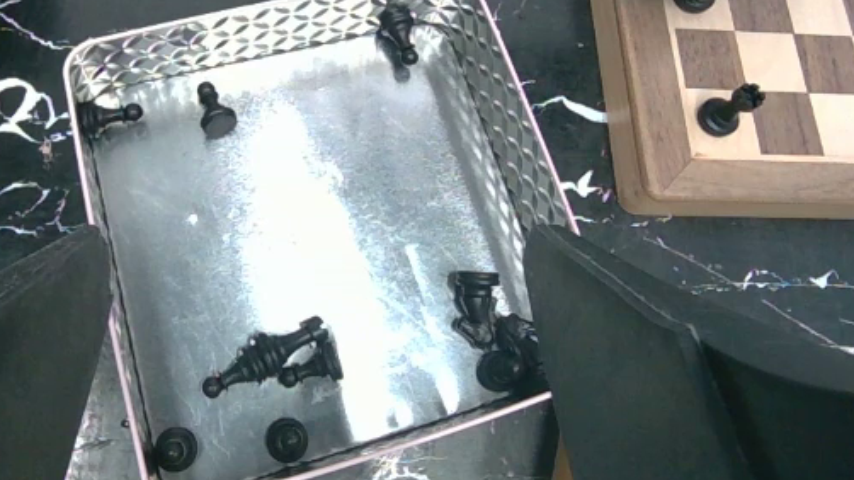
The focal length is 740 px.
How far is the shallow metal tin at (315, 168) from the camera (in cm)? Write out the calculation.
Physical size ≈ 18.3 cm
Endpoints: (279, 0), (378, 452)
Size in pixels = √((378 - 279)² + (452 - 0)²) = 463 px
Depth = focal length × physical size / size in pixels = 740 × 18.3 / 463 = 29.2 cm
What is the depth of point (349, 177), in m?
0.321
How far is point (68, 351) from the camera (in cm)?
12.2
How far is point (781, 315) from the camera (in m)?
0.324
